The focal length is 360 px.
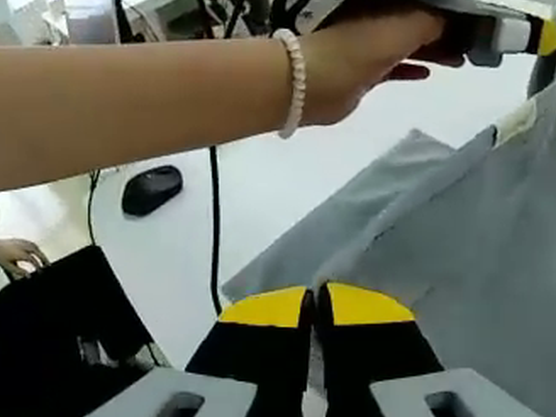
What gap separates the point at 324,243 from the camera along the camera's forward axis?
391mm

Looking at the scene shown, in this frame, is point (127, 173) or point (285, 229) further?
point (127, 173)

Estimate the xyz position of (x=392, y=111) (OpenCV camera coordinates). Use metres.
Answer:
(0.177, -0.147, 0.518)

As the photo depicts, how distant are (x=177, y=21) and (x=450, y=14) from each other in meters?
2.689

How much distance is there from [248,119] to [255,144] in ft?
1.224

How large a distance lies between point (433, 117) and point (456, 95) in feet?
0.259

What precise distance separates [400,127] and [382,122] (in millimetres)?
30

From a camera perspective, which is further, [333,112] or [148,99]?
[333,112]

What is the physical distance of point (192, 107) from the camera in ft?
0.502

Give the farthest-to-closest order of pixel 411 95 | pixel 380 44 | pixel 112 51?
pixel 411 95 > pixel 380 44 > pixel 112 51

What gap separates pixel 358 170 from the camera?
453mm

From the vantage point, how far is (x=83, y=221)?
503mm

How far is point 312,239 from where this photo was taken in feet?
1.306

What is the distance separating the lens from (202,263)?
1.340ft

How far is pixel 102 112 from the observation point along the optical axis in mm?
138

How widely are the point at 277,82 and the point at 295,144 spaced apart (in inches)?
14.01

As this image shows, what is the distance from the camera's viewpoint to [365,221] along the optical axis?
39.8 cm

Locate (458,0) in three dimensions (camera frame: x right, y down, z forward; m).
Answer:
(0.101, -0.111, 0.155)

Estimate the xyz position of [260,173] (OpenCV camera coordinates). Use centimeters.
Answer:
(-2.4, -4.7, 49.0)

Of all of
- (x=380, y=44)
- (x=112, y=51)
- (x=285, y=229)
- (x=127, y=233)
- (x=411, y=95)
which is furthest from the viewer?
(x=411, y=95)

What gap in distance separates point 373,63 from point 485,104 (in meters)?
0.425

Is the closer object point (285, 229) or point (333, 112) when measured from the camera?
point (333, 112)

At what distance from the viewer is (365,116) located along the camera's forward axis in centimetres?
52.6
